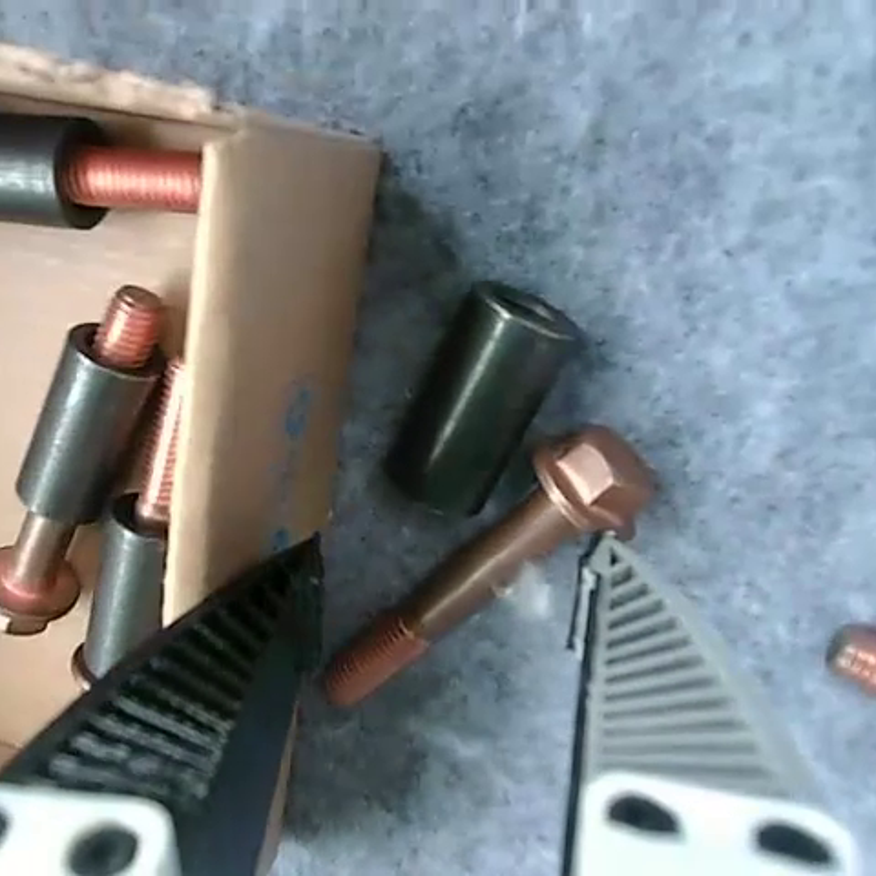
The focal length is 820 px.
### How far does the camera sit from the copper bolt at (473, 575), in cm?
13.8 cm.

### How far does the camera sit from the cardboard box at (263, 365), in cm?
10.2 cm.

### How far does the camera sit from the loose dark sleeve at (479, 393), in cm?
12.2 cm.

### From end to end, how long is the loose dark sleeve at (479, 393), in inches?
1.4 in.

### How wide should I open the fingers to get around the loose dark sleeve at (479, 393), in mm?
18 mm.

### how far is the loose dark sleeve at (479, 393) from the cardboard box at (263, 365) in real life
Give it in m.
0.036 m.

